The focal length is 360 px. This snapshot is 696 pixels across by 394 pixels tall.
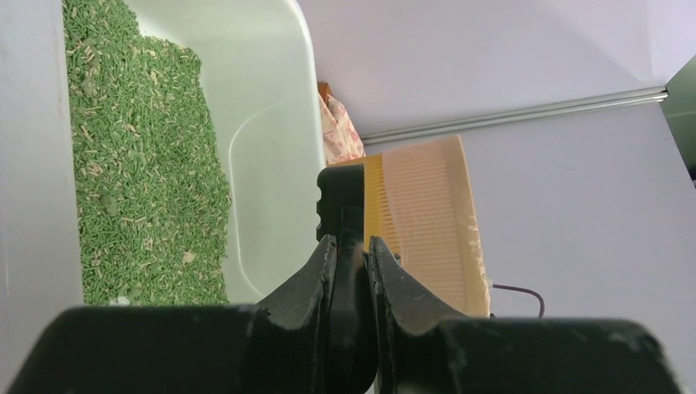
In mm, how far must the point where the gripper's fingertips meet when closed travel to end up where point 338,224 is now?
40

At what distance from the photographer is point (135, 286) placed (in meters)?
0.289

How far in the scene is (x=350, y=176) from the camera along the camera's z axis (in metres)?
0.194

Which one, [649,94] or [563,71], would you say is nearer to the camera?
[563,71]

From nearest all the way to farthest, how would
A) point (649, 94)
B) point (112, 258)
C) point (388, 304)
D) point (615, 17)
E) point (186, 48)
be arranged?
point (388, 304) → point (112, 258) → point (186, 48) → point (615, 17) → point (649, 94)

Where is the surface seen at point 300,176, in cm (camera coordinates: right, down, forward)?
(-5.9, -2.2, 39.6)

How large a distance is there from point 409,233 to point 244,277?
0.195 m

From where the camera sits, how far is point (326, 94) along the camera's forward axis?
0.863 meters

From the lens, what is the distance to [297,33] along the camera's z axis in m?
0.389

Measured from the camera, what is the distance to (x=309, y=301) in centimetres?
8.3

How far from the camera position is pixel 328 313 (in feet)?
0.322

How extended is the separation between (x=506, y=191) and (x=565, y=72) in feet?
1.131

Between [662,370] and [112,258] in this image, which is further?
[112,258]

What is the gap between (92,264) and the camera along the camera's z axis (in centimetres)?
25.4

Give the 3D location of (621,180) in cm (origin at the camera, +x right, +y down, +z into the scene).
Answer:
(73.8, -4.6, 96.6)

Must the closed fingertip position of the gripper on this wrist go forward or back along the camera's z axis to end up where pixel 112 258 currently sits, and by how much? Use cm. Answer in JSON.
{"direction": "forward", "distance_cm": 12.2}

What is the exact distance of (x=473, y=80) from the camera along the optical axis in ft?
3.024

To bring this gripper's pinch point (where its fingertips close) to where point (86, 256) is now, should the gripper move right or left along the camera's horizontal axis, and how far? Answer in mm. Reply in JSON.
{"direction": "left", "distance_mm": 191}

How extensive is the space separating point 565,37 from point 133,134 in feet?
2.877

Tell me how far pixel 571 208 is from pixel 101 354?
113.1cm

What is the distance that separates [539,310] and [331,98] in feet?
2.504

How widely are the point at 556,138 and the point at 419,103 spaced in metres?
0.421

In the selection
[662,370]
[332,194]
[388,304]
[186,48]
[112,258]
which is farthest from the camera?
[186,48]

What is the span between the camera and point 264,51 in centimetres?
39.7

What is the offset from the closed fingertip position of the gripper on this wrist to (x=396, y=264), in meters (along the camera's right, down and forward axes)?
(0.014, 0.003, -0.034)

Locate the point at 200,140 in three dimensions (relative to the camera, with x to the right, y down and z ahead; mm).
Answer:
(-169, -62, 390)
